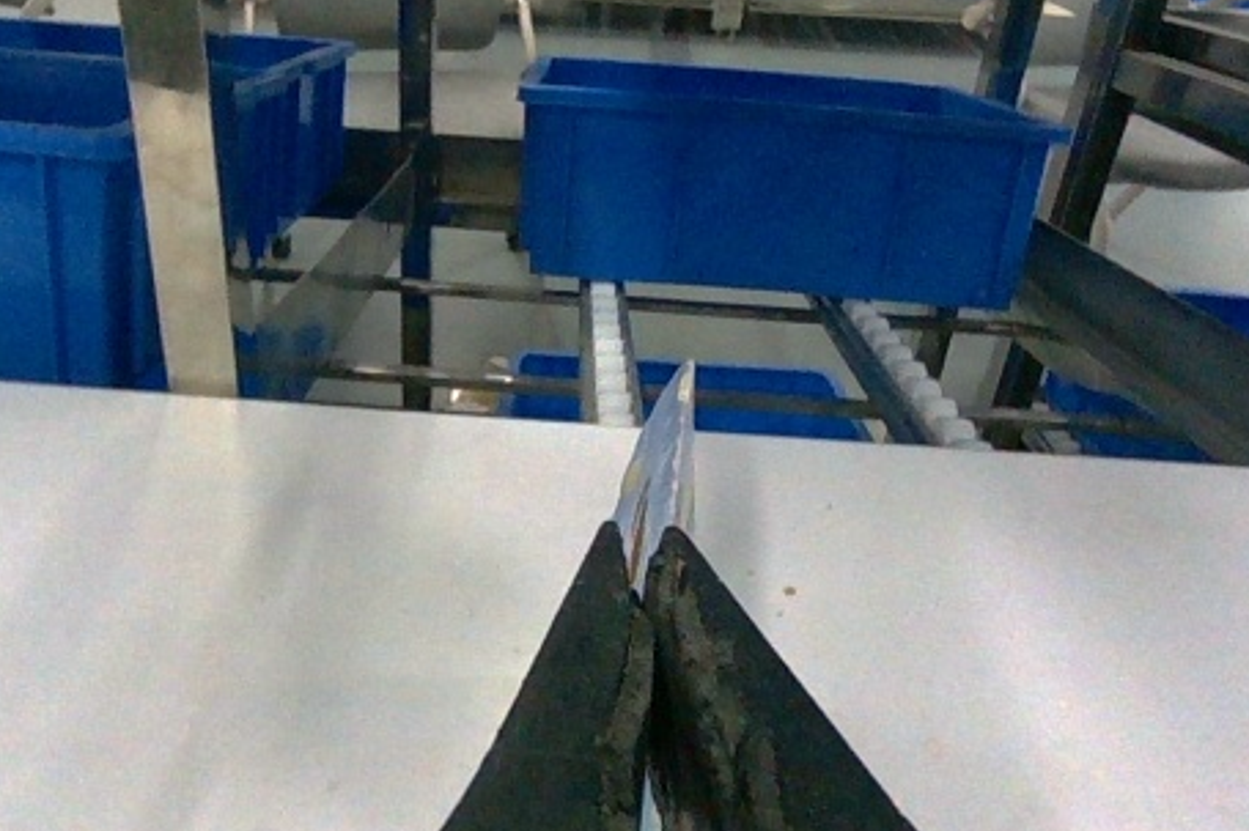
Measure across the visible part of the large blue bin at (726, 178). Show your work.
Actual size ≈ 45.0 cm
Edges: (524, 163), (1033, 202)
Size in pixels = sqrt((1033 - 524)^2 + (202 - 163)^2) = 510 px
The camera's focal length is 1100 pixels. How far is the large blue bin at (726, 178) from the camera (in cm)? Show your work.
Distance = focal length * actual size / size in pixels = 1100 * 45.0 / 510 = 97.1 cm
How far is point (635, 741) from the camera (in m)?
0.079
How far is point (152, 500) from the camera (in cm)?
50.0
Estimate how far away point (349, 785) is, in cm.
37.9
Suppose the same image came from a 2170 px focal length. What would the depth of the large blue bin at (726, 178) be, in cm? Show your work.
Distance = focal length * actual size / size in pixels = 2170 * 45.0 / 510 = 191.5 cm
